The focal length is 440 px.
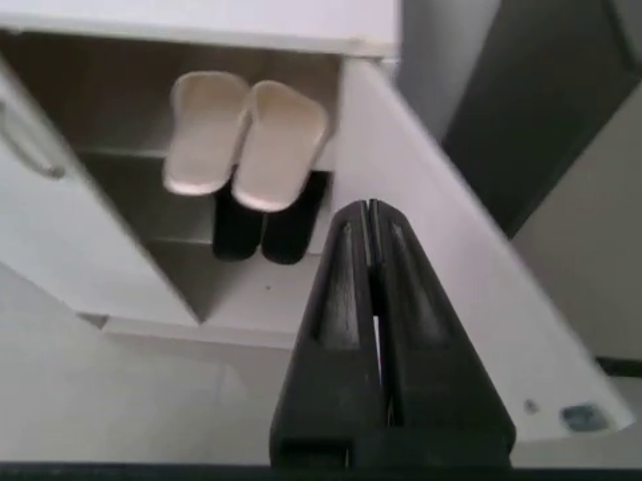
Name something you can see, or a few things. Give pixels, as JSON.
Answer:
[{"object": "door", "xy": [448, 241]}]

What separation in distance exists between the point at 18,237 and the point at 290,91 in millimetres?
455

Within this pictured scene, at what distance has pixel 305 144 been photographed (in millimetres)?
535

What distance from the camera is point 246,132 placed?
1.817 ft

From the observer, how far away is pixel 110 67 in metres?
0.610

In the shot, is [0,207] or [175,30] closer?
[175,30]

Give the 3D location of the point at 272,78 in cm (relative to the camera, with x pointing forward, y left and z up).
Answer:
(57.6, 6.5, 21.4)

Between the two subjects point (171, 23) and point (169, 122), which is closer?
point (171, 23)

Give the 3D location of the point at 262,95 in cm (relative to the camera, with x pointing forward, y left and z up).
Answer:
(55.3, 7.4, 18.3)

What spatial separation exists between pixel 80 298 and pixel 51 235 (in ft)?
1.072

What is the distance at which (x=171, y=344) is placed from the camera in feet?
3.745

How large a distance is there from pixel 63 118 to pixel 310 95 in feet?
1.064

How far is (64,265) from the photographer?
0.741 meters

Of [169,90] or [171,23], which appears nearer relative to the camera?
[171,23]

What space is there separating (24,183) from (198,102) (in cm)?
21.9

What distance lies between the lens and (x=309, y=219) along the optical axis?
737mm

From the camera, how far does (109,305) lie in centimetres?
93.9

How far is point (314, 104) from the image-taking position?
1.779ft
